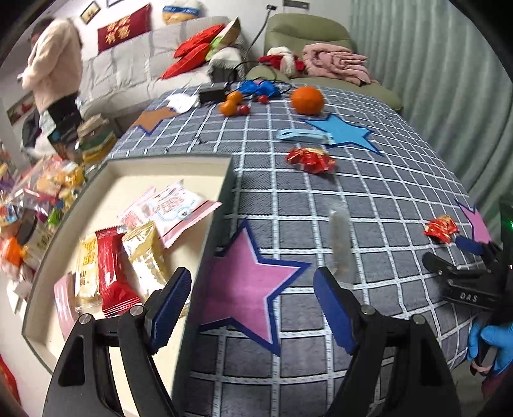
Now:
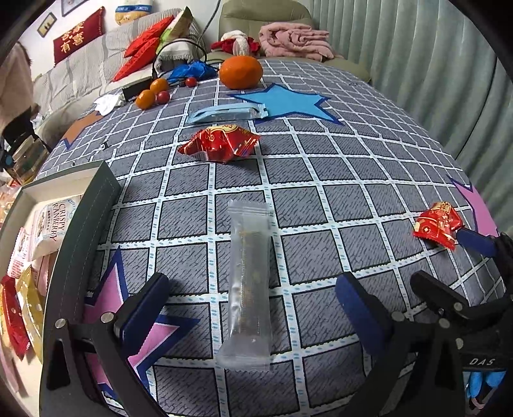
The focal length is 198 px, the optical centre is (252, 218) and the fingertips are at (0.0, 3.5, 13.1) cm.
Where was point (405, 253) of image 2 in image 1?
[418, 242]
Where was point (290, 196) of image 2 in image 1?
[355, 200]
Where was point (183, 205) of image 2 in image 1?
[292, 196]
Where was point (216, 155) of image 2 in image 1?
[310, 168]
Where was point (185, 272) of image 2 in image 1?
[299, 236]
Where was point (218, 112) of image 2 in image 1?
[300, 135]
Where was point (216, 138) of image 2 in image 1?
[312, 157]
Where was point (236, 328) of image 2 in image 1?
[337, 267]
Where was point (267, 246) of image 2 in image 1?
[347, 225]
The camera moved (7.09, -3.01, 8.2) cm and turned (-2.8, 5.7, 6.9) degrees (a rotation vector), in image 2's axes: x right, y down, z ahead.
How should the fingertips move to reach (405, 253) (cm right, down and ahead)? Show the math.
Match in image 1: (418, 242)
Lens distortion: too large to triangulate
Estimated depth ≈ 11.7 cm
Right of the camera ≈ 11.8 cm
Down from the camera ≈ 2.6 cm
Offset = (right, down, depth) - fingertips = (11.8, 2.6, 11.7) - (0.0, 3.5, 13.1) = (11.8, -0.9, -1.4) cm
Between the fingers? no
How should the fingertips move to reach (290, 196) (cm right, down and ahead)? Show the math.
Match in image 1: (355, 200)
Lens distortion: too large to triangulate
Estimated depth ≈ 14.5 cm
Right of the camera = (x - centre x) · depth / focal length = (290 - 252) · 14.5 / 198 = 2.8 cm
Down from the camera = (y - centre y) · depth / focal length = (196 - 218) · 14.5 / 198 = -1.6 cm
Offset = (right, down, depth) - fingertips = (2.8, -1.6, 14.5) - (0.0, 3.5, 13.1) = (2.8, -5.1, 1.4) cm
Between the fingers? no
